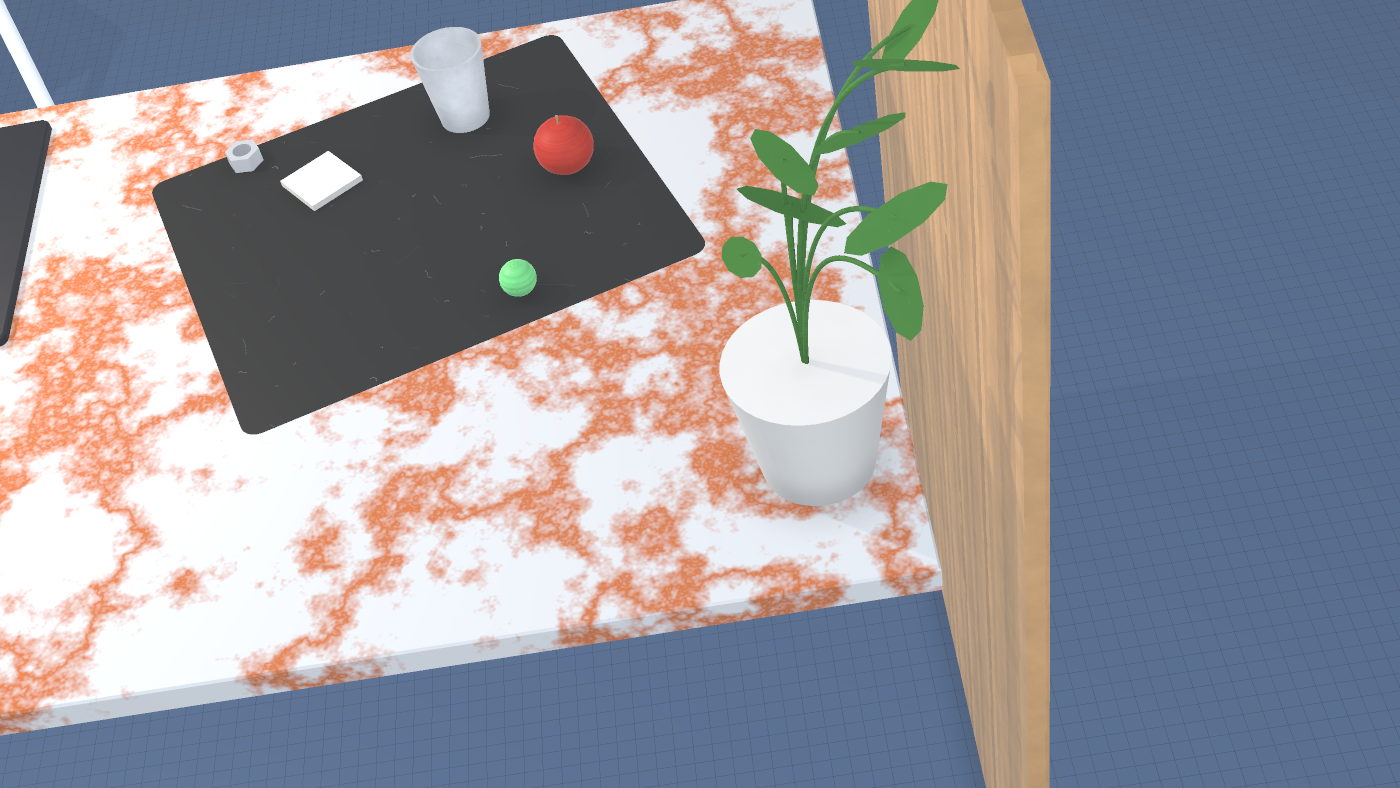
Prompt: Along the viewing direction, how far away is the tile at x=321, y=180?
A: 6.80 metres
B: 1.92 metres
C: 3.61 metres
Response: B

Prompt: How far back from the lens is the cup at x=453, y=77?
A: 1.89 metres
B: 0.93 metres
C: 3.83 metres
Response: A

Prompt: Range to the ball at x=517, y=277?
A: 1.74 metres
B: 0.88 metres
Response: A

Prompt: camera to the nut at x=244, y=156 distance pls
A: 3.33 metres
B: 1.95 metres
C: 5.69 metres
Response: B

